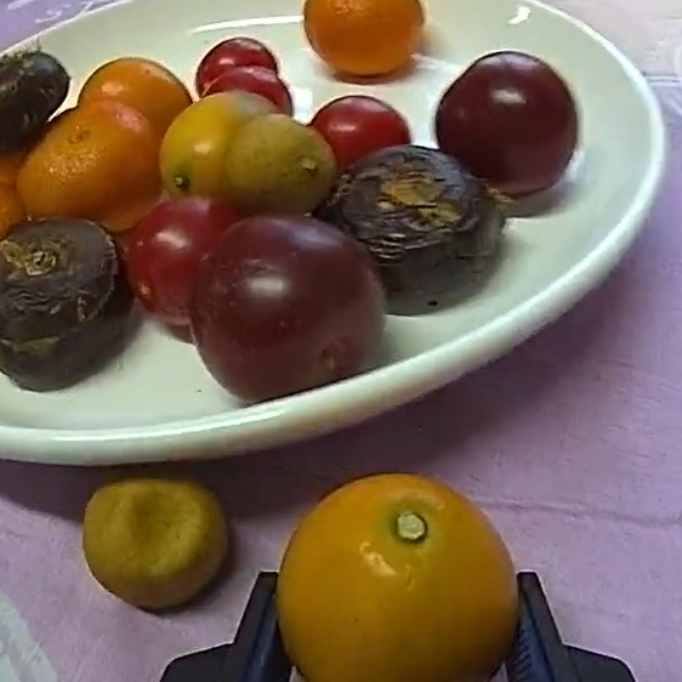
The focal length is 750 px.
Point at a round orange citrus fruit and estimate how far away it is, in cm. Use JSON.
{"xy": [398, 584], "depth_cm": 9.5}
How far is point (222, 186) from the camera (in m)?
0.17
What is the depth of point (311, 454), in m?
0.16
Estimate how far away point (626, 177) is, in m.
0.18
